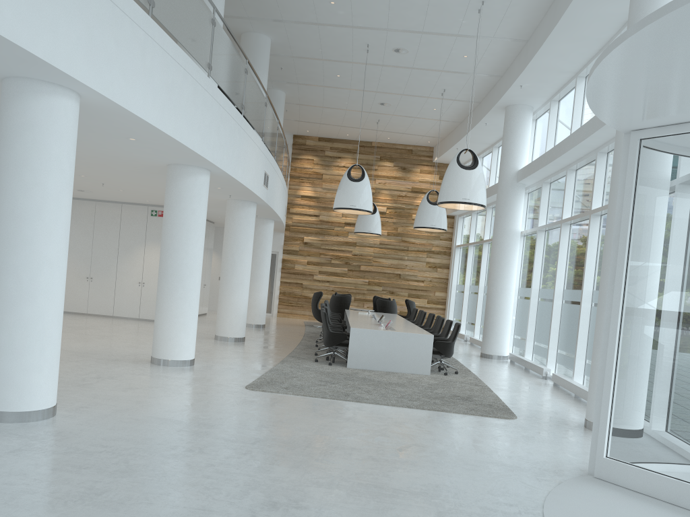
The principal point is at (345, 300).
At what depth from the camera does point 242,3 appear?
1149cm

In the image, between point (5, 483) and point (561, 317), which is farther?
point (561, 317)

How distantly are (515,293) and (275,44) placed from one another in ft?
27.3

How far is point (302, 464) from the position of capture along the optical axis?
5.01 m

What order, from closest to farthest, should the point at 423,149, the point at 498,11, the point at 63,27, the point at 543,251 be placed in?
the point at 63,27 → the point at 498,11 → the point at 543,251 → the point at 423,149

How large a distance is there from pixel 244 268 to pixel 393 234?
977 centimetres

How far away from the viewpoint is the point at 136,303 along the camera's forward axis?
15.9 metres

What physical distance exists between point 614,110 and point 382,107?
13.3 meters

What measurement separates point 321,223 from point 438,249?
439cm

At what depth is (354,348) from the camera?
1068cm

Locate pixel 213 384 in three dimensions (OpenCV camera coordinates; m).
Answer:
(-1.78, 1.15, 8.13)

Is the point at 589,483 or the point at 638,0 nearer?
the point at 589,483

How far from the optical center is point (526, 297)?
573 inches

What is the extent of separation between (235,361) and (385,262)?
12280 mm

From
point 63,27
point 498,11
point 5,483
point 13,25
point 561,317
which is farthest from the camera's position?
point 561,317

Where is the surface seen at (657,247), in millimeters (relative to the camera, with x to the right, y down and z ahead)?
(2663, -448, 5095)

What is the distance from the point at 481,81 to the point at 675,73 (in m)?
11.3

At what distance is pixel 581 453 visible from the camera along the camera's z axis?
20.4 feet

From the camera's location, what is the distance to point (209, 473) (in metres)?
4.57

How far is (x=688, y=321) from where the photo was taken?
486 cm

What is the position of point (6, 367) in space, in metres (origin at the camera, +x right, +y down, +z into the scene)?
(-3.05, 0.61, 5.39)

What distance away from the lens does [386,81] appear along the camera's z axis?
1514 cm

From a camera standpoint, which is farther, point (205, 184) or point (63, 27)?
point (205, 184)
